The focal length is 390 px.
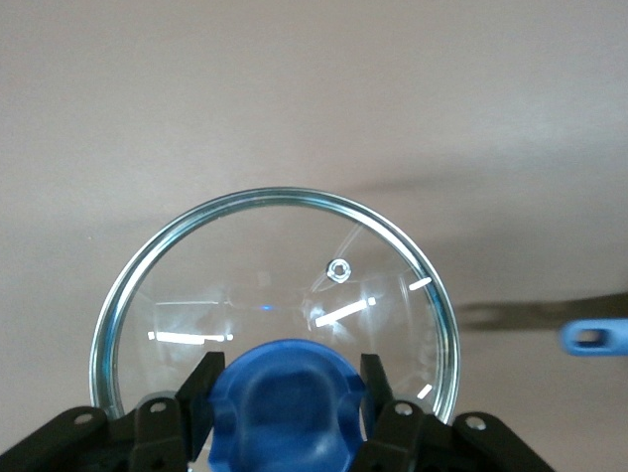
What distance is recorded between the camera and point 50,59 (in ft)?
1.19

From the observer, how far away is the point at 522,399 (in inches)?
15.67

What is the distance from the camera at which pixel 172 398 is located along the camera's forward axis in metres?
0.12

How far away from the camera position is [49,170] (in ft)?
1.23

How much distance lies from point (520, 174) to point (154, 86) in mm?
357

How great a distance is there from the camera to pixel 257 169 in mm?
371

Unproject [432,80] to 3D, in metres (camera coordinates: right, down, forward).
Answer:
(0.109, -0.143, 0.355)

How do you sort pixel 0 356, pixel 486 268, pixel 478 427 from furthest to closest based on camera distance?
pixel 0 356 → pixel 486 268 → pixel 478 427

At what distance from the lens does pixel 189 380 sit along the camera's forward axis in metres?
0.13

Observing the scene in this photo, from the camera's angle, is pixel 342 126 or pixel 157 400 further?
pixel 342 126

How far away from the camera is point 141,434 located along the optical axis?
0.318 feet

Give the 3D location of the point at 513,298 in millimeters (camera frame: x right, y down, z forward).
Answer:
(200, 63, 383)

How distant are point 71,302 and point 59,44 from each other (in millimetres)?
250

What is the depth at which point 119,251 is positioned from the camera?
38.6 centimetres

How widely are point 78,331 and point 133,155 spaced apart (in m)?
0.19

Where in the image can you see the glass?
(242, 276)

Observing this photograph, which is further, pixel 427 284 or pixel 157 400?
pixel 427 284

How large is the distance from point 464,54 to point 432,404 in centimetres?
30.8
